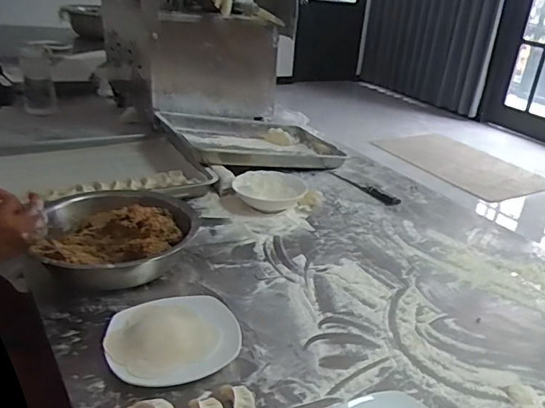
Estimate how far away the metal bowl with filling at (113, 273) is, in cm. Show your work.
Edges: (47, 224), (200, 224)
Real size ≈ 27.5 cm
Size in the image = 200 - 47 = 153 px
Focal length ≈ 490 px
Distance = focal length * real size / size in the image = 490 * 27.5 / 153 = 88.1 cm
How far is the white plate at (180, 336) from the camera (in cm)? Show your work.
Edges: (104, 356), (241, 328)
Real size ≈ 20.5 cm
Size in the image = sqrt((241 - 104)^2 + (356 - 328)^2) = 140 px
Distance = focal length * real size / size in the image = 490 * 20.5 / 140 = 71.8 cm
